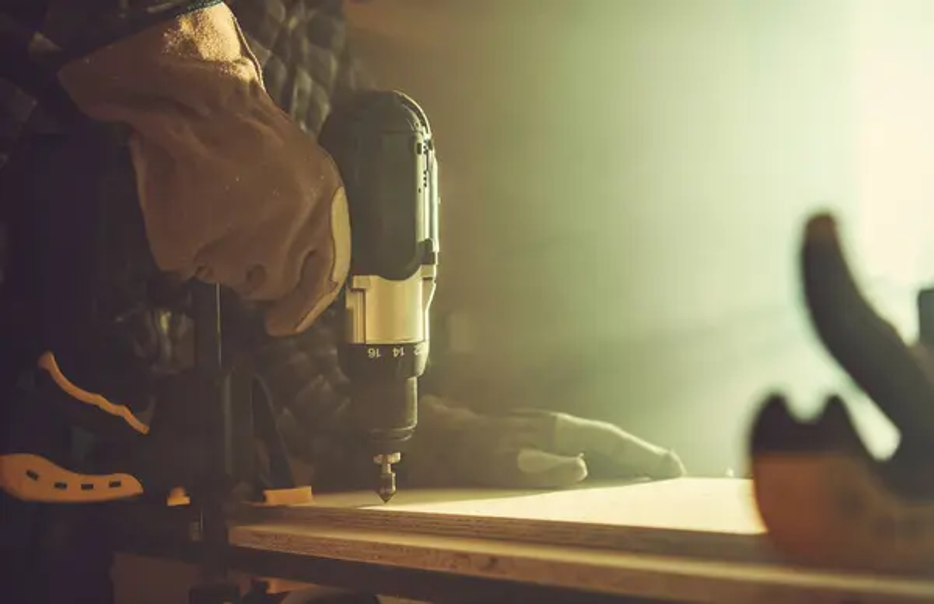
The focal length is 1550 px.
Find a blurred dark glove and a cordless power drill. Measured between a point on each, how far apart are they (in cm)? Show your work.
Blurred dark glove: pixel (526, 449), depth ≈ 100.4 cm
Cordless power drill: pixel (385, 265), depth ≈ 90.2 cm
Gap across the image ≈ 14.5 cm
Depth gap = 100.4 − 90.2 = 10.2 cm
Total distance = √(gap across the image² + depth gap²) = √(14.5² + 10.2²) = 17.7 cm
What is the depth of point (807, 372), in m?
1.368
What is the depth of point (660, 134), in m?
1.356
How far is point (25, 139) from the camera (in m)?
0.903
